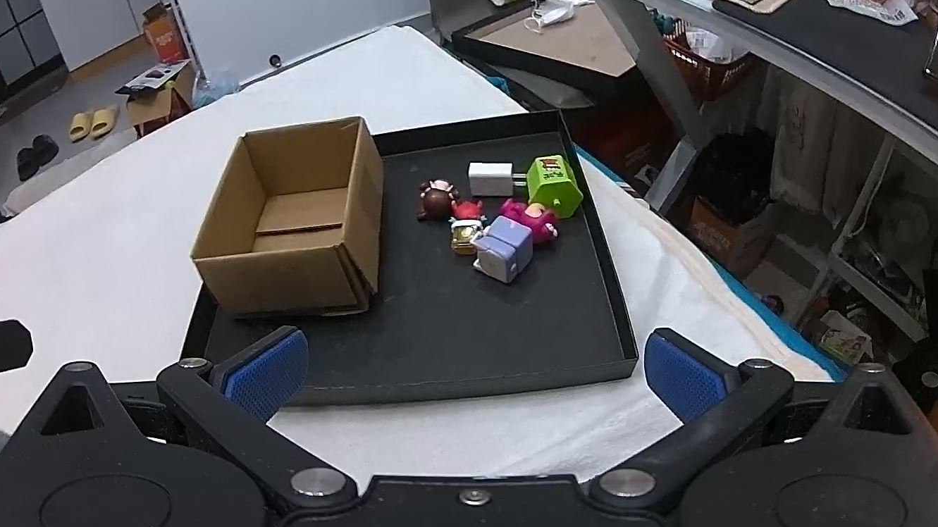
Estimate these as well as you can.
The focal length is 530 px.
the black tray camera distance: 46 cm
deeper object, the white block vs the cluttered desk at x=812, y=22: the white block
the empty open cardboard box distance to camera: 57 cm
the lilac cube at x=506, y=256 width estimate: 6 cm
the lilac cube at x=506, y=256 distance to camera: 47 cm
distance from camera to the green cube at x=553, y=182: 52 cm
